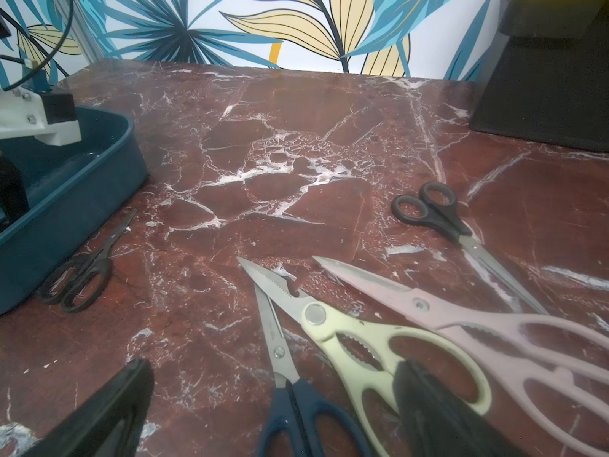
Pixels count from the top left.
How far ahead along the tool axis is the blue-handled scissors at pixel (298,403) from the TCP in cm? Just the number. 3.7
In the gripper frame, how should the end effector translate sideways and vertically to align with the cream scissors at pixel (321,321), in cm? right 3.7 and down 5.8
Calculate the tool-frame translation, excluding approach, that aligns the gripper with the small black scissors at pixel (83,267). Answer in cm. left 18.7 and down 6.1
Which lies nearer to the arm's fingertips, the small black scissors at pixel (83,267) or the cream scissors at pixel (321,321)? cream scissors
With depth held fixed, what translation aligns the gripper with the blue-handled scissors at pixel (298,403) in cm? right 1.7 and down 8.1
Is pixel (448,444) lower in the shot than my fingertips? yes
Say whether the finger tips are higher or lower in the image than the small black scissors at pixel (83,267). lower
